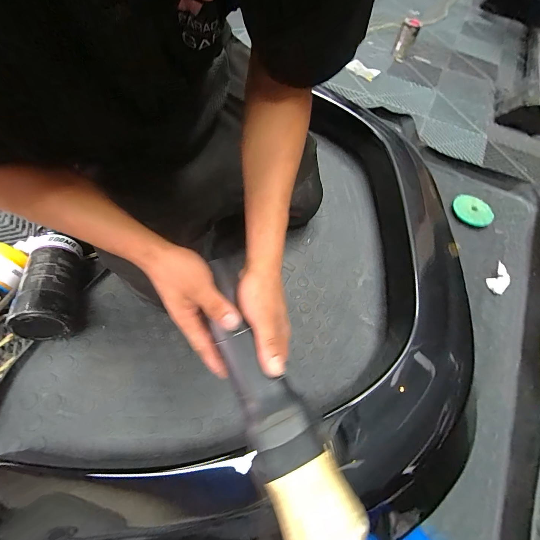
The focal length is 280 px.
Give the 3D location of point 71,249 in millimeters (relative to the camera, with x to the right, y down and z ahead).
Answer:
(-369, -37, 502)

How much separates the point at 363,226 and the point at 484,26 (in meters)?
1.717

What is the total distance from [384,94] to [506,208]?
22.64 inches

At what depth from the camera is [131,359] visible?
1.563 ft

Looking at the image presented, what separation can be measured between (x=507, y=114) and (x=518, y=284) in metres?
0.810

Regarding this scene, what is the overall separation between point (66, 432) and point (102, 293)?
0.234m

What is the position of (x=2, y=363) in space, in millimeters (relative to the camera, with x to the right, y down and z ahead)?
(-474, 166, 468)

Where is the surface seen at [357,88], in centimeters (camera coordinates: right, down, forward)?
(31.2, -65.4, 104.1)

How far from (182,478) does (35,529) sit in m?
0.178

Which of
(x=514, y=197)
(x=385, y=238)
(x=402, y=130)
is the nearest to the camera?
(x=385, y=238)

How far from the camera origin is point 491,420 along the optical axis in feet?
1.628

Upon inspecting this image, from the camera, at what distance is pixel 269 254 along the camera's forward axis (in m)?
0.312

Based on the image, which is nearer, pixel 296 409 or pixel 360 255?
pixel 296 409

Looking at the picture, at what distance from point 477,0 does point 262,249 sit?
87.41 inches

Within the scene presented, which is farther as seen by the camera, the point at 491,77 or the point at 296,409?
the point at 491,77

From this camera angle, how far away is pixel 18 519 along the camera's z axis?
1.042ft

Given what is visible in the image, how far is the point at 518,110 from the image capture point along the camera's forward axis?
106.6cm

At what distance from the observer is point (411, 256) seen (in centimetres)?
53.6

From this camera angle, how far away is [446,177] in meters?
0.813

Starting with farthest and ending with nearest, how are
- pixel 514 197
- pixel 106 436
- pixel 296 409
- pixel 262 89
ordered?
1. pixel 514 197
2. pixel 106 436
3. pixel 262 89
4. pixel 296 409

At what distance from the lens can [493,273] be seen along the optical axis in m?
0.652

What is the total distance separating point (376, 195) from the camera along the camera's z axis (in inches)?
28.11

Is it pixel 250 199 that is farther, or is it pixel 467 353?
pixel 467 353
